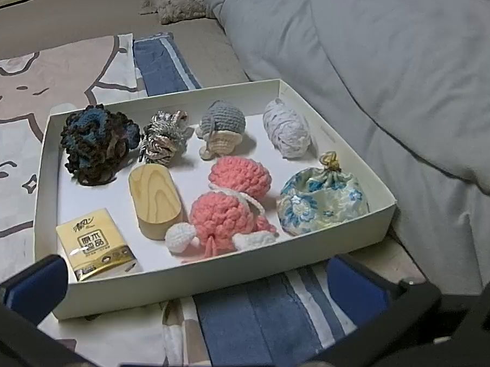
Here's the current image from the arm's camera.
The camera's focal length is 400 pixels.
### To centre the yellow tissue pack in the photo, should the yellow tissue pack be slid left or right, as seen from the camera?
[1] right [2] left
[1] right

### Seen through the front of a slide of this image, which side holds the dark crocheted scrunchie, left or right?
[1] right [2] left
[2] left

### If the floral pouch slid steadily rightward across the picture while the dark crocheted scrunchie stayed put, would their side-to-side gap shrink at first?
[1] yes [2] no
[2] no

